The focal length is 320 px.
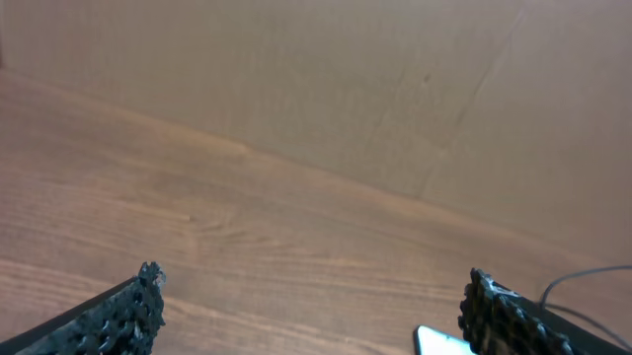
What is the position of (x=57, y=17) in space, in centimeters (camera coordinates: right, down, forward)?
(-42.9, -26.7, 52.6)

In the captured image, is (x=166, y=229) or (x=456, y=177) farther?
(x=456, y=177)

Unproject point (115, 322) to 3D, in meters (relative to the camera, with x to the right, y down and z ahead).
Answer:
(-0.047, 0.034, 0.075)

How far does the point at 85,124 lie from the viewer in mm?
499

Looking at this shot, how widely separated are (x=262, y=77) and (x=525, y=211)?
0.64 metres

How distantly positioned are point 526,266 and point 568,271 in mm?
124

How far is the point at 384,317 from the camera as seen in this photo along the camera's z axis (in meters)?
0.37

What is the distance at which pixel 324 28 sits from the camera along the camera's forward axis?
1.770ft

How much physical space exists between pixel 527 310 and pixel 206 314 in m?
0.29

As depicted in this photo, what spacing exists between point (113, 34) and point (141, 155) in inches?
9.14

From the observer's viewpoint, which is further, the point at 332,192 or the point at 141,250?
the point at 332,192

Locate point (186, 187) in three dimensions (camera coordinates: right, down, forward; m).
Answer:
(-0.183, 0.014, 0.448)

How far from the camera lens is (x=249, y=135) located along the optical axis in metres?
0.62

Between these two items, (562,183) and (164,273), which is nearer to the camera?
(164,273)

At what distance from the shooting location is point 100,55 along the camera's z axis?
553 millimetres

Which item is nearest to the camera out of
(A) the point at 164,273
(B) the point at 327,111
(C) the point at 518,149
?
(A) the point at 164,273

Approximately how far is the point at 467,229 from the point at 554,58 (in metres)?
0.35

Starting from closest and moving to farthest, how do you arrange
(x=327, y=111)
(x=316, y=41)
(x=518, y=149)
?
(x=316, y=41), (x=327, y=111), (x=518, y=149)

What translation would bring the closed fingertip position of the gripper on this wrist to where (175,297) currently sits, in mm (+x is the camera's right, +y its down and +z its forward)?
(-132, 78, 205)

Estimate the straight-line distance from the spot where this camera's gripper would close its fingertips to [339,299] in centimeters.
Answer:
29.3

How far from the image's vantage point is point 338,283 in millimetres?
389

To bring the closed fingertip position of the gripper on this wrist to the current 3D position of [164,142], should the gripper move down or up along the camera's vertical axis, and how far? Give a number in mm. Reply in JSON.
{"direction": "up", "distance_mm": 93}

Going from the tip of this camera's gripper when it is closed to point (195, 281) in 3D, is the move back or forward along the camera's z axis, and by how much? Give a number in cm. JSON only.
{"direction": "forward", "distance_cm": 22.7}

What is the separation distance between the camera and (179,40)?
544 millimetres

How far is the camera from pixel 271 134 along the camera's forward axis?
2.038 ft

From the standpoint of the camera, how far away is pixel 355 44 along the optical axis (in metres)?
0.55
